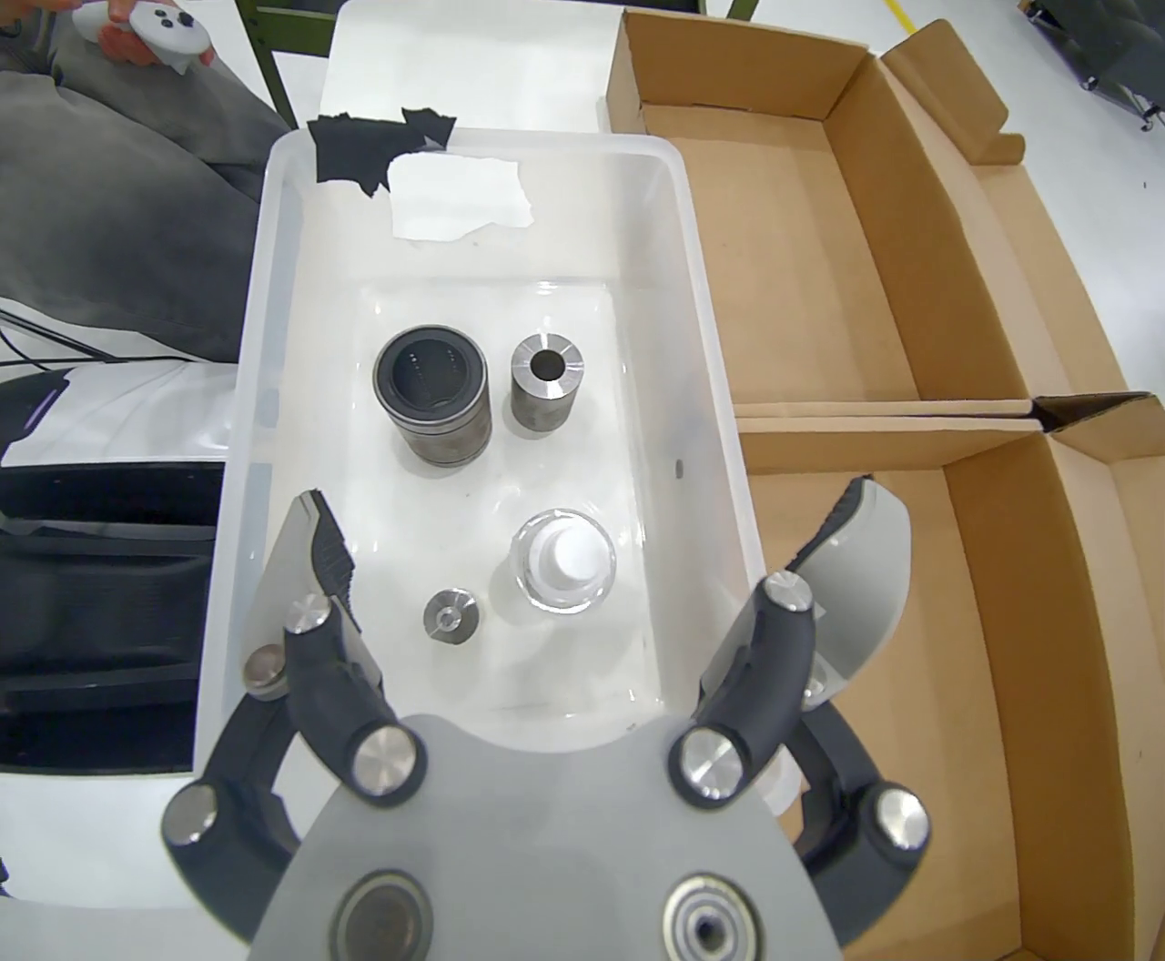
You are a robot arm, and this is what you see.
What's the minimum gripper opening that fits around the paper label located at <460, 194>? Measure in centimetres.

about 4.6 cm

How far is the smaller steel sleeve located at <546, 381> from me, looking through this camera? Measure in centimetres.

about 22.4 cm

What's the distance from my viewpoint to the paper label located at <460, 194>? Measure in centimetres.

about 23.0 cm

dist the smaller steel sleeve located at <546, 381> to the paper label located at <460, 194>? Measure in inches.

about 4.4 in

